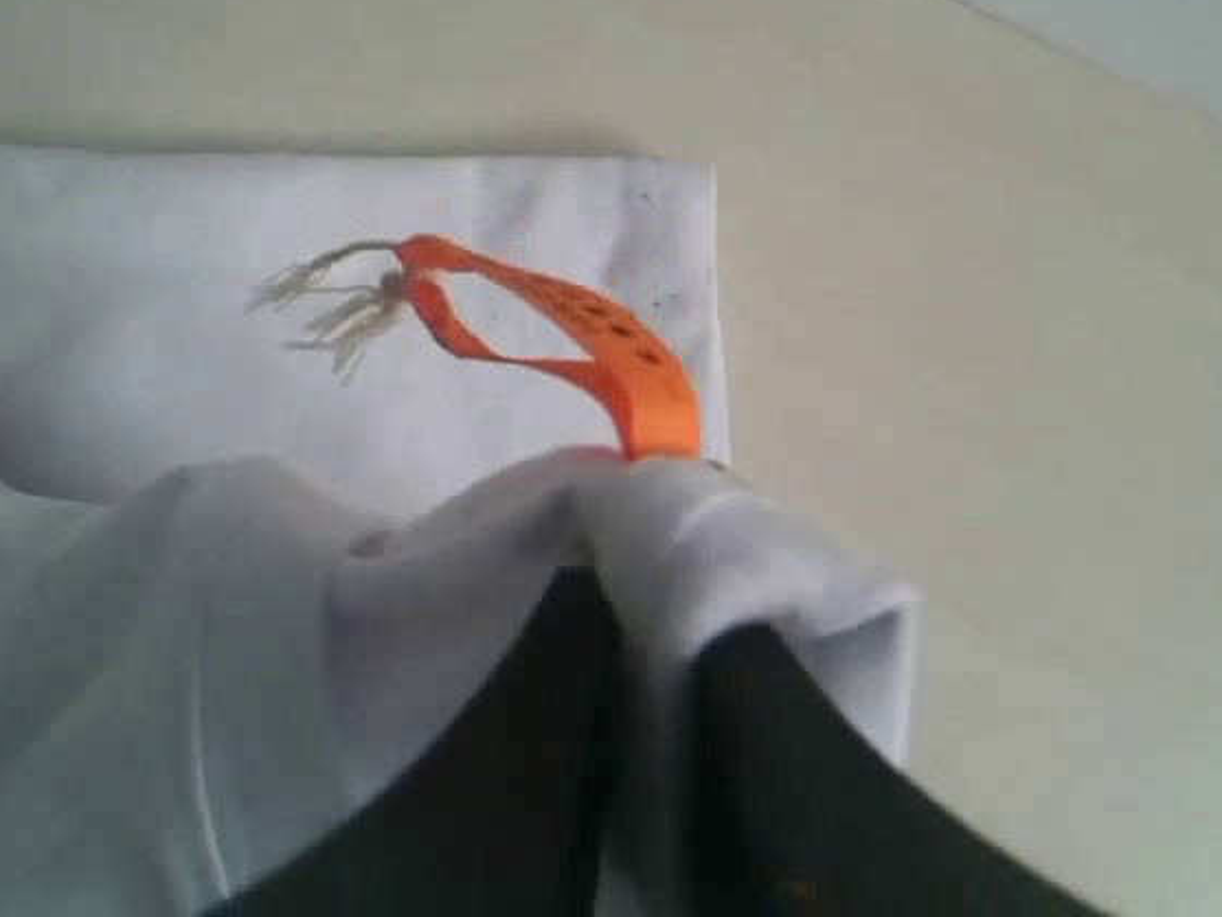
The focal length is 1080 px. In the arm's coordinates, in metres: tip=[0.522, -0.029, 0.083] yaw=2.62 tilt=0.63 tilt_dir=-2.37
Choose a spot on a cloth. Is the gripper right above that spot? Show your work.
Cloth: at (108, 363)
Where the gripper would land: (639, 634)
Offset right in the picture ≈ -0.089 m
Offset up in the picture ≈ 0.052 m
Picture right, in the arm's axes = (cos(yaw), sin(yaw)) = (cos(2.62), sin(2.62)) = (-0.867, 0.498)
Picture up, in the arm's axes = (-sin(yaw), cos(yaw)) = (-0.498, -0.867)
Move = offset right · picture right + offset up · picture up = -0.089 · (-0.867, 0.498) + 0.052 · (-0.498, -0.867) = (0.051, -0.089) m
Target = tip + move = (0.522, -0.029) + (0.051, -0.089) = (0.573, -0.118) m
Length of the move = √(0.051² + (-0.089)²) = 0.103 m
Lined up (within 0.02 m)? 0.103 ≥ 0.02, so no
